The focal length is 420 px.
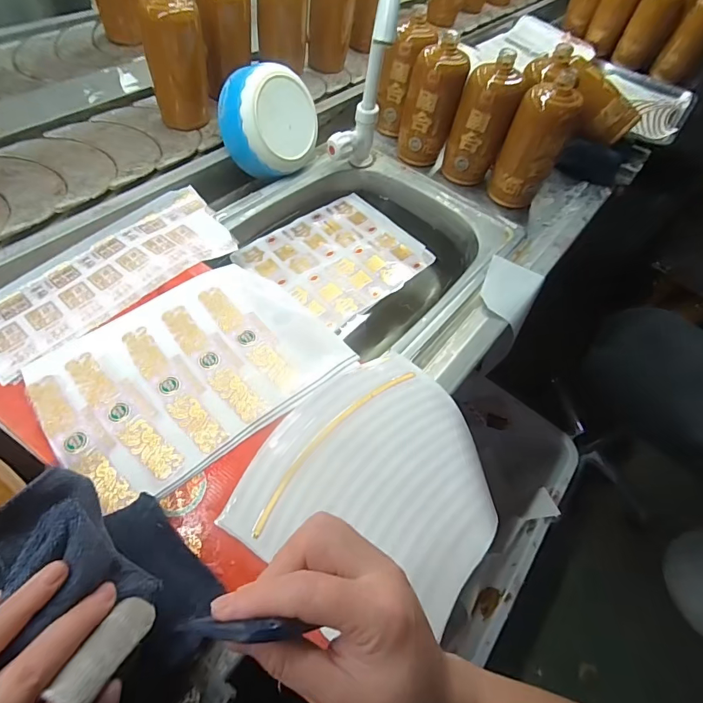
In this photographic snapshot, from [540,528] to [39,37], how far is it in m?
1.34

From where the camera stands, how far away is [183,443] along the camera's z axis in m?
0.40

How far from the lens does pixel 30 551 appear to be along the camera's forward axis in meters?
0.22

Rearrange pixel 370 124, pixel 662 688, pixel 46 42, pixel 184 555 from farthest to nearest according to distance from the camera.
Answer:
pixel 662 688 → pixel 46 42 → pixel 370 124 → pixel 184 555

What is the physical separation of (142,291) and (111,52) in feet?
2.07

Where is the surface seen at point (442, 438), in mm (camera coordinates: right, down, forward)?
(92, 89, 446)

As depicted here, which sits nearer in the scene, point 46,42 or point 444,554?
point 444,554

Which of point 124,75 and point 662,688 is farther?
point 662,688

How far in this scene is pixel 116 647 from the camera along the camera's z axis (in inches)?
8.51

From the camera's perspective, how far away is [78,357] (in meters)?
0.43

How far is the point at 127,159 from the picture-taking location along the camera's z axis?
60.3 cm

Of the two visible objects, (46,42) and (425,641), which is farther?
(46,42)

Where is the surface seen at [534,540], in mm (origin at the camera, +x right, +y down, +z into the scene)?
(340, 355, 832)

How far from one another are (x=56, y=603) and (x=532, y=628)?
1.20 meters

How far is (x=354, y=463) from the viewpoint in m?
0.42

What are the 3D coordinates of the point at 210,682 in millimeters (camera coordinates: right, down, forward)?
(-102, 238, 302)

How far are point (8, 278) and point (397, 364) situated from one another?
471mm

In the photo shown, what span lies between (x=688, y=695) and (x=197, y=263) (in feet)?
4.88

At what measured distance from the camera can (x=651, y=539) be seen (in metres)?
1.16

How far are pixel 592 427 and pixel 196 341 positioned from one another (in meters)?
1.13

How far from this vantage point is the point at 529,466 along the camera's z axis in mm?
1035

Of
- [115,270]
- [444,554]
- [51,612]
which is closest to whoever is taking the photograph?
[51,612]

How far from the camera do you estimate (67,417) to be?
1.311 ft
